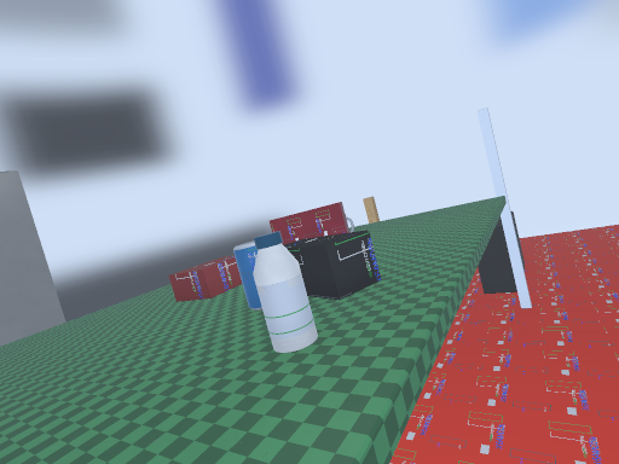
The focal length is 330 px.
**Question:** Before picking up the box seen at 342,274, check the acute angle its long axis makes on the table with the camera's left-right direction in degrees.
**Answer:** 55°

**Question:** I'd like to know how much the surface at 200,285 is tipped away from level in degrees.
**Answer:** 90°

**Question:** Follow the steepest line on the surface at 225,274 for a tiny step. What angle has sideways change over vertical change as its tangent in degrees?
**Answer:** 0°

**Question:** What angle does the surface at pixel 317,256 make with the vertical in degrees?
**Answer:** 0°

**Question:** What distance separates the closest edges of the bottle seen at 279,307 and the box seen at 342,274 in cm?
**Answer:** 10.3 cm

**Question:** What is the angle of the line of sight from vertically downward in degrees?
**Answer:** 86°

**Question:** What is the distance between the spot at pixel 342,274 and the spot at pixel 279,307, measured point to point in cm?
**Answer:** 16.8 cm

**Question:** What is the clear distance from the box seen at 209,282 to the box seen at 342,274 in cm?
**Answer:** 19.7 cm

